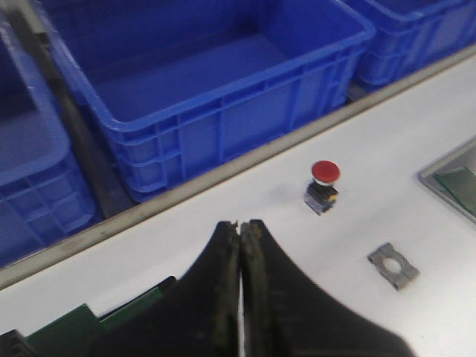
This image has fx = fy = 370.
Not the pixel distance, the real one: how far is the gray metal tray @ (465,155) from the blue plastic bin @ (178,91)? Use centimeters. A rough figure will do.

49

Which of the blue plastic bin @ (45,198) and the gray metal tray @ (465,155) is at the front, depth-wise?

blue plastic bin

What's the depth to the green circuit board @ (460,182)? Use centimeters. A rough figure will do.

57

